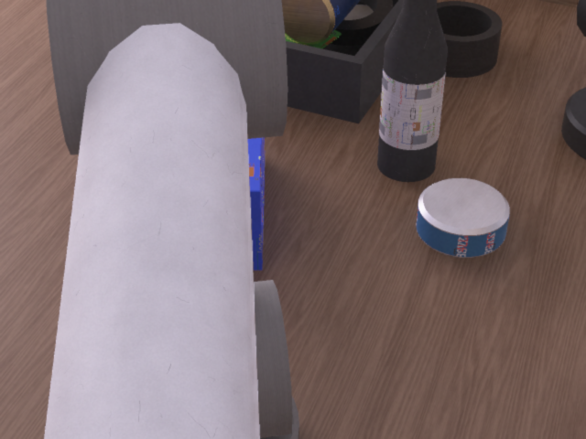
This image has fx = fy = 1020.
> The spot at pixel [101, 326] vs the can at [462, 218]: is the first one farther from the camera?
No.
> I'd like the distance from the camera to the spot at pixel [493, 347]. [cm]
Looks like 85.9 centimetres.
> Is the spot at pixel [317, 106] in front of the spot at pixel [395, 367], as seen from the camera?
No.
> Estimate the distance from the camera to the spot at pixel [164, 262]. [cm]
41.2 centimetres or so.
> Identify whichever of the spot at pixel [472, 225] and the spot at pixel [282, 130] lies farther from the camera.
The spot at pixel [472, 225] is more distant.
